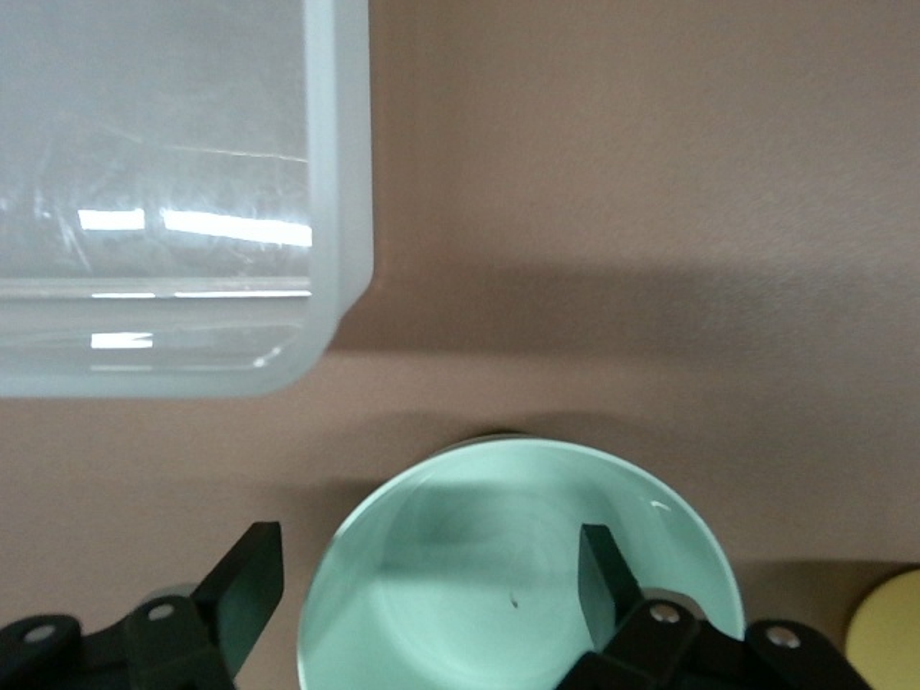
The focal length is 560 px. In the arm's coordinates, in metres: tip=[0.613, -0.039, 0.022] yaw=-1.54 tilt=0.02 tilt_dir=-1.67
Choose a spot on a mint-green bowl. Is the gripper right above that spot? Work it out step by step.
Mint-green bowl: pixel (446, 585)
Spot straight below the gripper: (432, 532)
Gap right in the picture ≈ 0.004 m
Gap up in the picture ≈ -0.020 m
Picture right, in the arm's axes = (cos(yaw), sin(yaw)) = (cos(-1.54), sin(-1.54)) = (0.031, -1.000)
Picture up, in the arm's axes = (-sin(yaw), cos(yaw)) = (1.000, 0.031)
Move = gap right × picture right + gap up × picture up = 0.004 × (0.031, -1.000) + (-0.020) × (1.000, 0.031) = (-0.020, -0.005) m
New position = tip + move = (0.613, -0.039) + (-0.020, -0.005) = (0.593, -0.044) m
Distance to move = √((-0.020)² + (-0.005)²) = 0.021 m
Lined up (within 0.02 m)? 0.021 ≥ 0.02, so no
